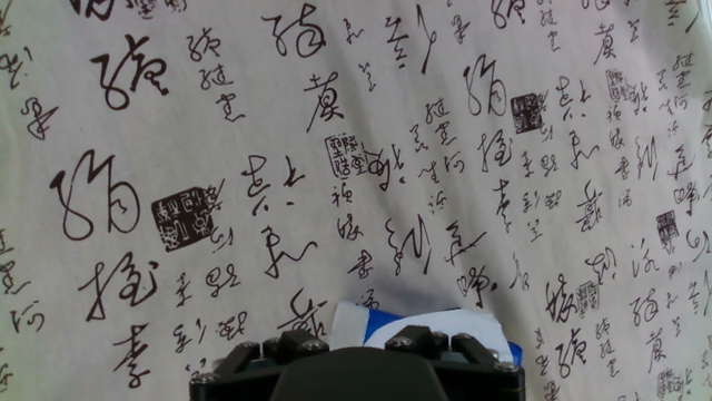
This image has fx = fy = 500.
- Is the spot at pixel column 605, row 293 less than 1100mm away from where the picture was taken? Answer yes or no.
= yes
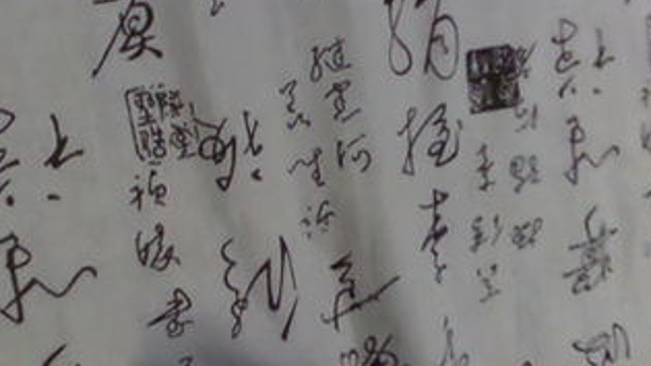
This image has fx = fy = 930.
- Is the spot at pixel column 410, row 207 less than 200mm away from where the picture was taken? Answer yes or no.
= no
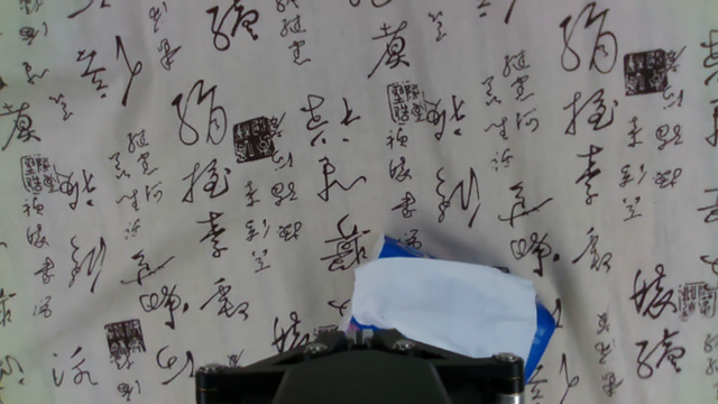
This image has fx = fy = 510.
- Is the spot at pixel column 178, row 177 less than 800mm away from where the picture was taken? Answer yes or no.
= yes
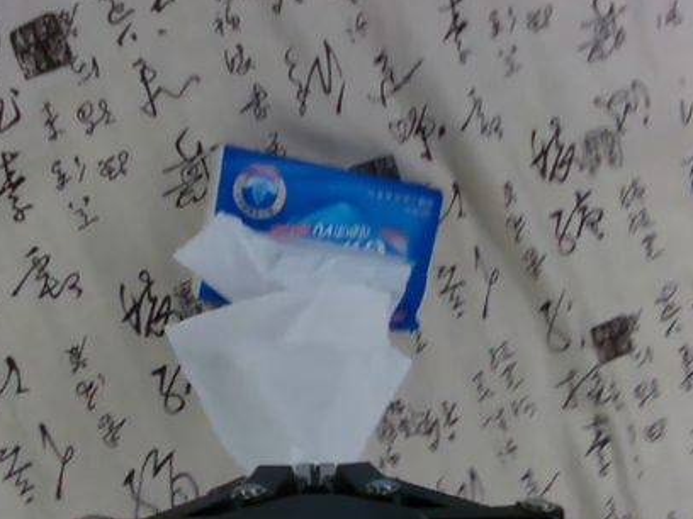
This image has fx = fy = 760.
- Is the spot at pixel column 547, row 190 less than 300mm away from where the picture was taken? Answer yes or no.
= no
